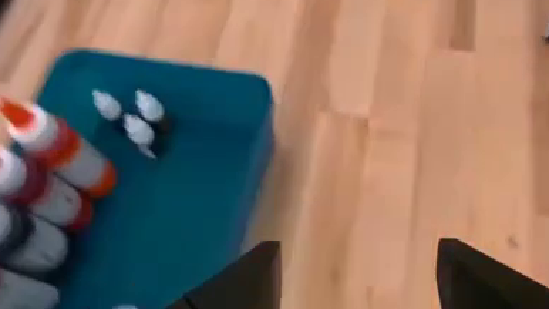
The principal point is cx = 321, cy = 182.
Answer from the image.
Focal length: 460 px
Input: To reach the orange-capped food coloring bottle, what x, y, z offset in centimetres should be added to the fingertip position? Axes are the camera's: x right, y down, z forward.
Output: (-20.1, -5.4, 20.2)
